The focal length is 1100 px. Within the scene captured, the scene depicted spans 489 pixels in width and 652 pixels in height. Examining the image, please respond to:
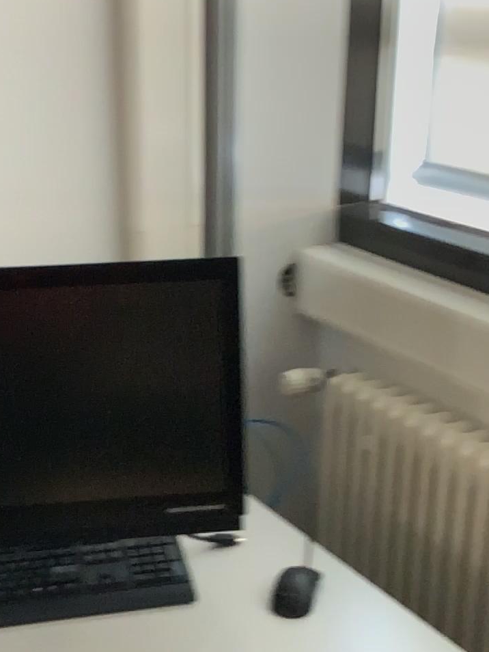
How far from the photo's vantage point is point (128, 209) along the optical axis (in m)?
1.93

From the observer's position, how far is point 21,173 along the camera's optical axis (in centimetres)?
184

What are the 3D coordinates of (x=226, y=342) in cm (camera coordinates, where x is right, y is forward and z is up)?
(-3, 150, -2)

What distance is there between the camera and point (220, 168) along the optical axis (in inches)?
80.4

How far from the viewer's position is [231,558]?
1.64m

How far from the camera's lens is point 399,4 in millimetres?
2210

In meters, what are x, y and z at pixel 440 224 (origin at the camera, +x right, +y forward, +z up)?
(0.36, 2.04, 0.18)

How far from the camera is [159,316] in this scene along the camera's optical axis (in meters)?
1.47

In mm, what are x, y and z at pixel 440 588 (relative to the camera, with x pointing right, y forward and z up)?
(328, 1815, -438)

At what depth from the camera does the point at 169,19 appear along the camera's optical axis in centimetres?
187

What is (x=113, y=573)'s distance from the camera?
154cm

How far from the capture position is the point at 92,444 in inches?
58.6
